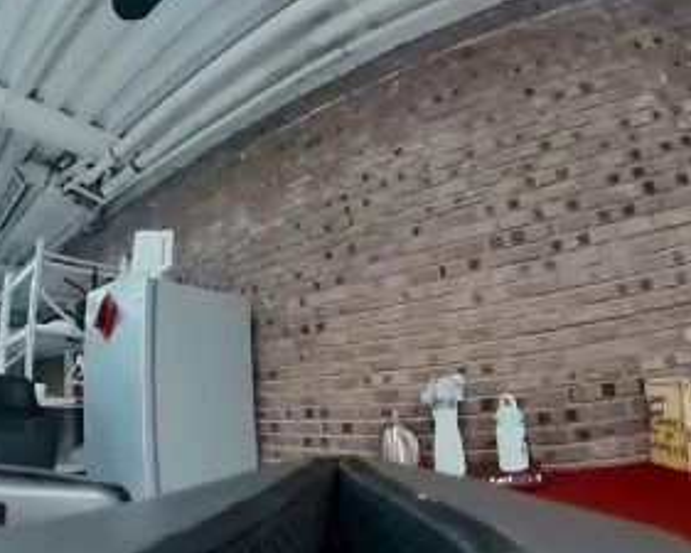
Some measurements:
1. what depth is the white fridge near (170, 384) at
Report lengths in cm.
I'd say 119.9 cm.
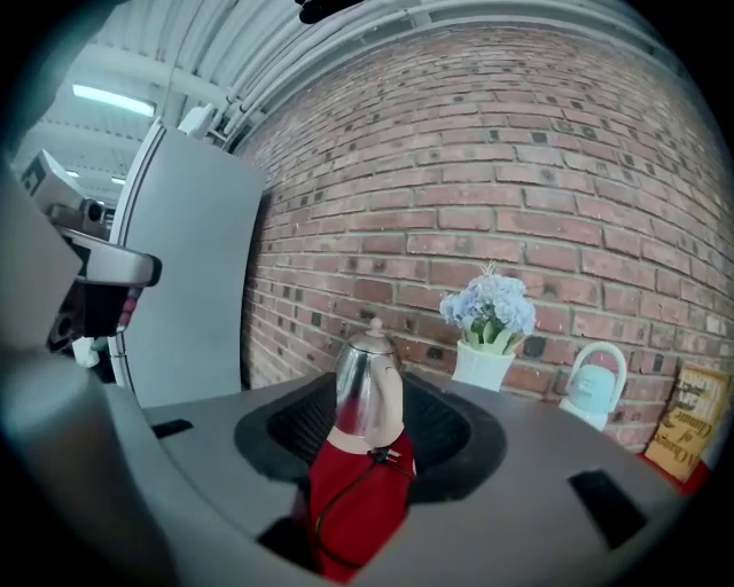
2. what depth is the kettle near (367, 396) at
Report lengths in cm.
I'd say 24.4 cm.
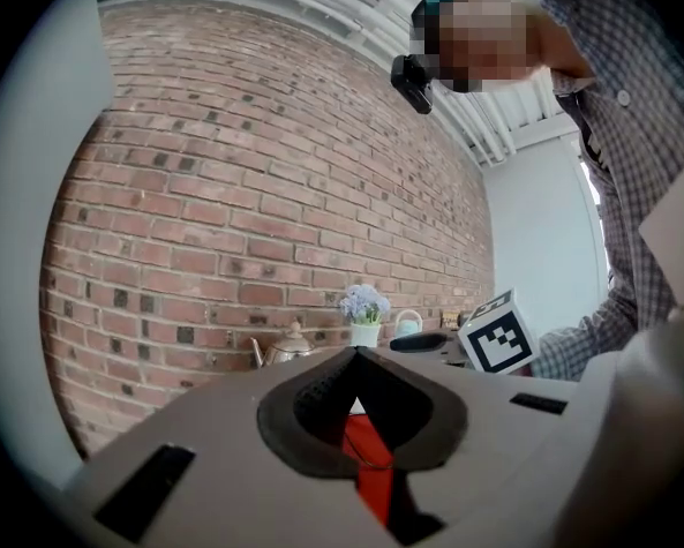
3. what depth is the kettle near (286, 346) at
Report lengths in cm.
I'd say 34.3 cm.
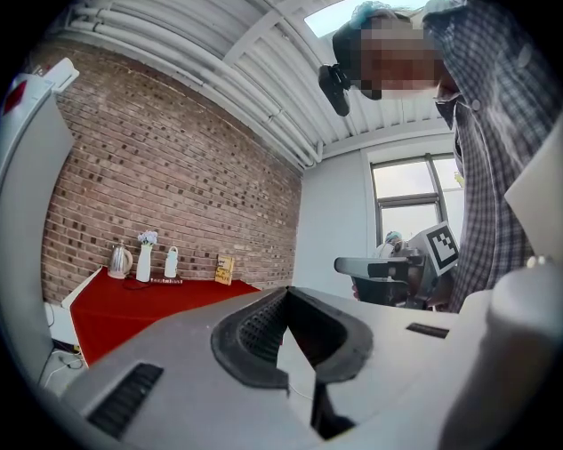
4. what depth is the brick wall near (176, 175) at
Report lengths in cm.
I'd say 90.0 cm.
